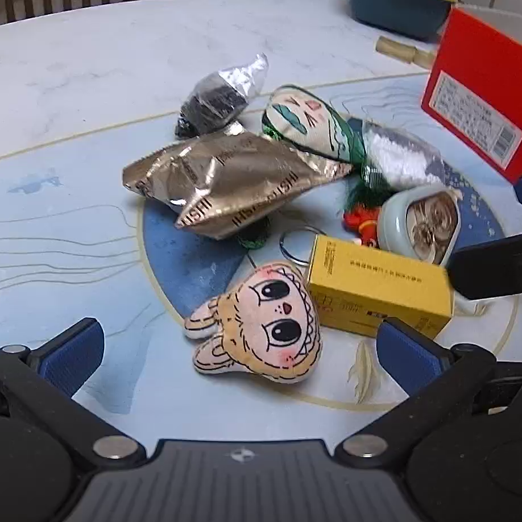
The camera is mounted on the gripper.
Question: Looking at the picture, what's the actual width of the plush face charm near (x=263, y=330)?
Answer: 43 mm

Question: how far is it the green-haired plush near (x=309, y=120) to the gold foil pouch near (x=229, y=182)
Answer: 83 mm

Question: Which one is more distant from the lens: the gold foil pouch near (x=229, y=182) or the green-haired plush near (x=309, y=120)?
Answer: The green-haired plush

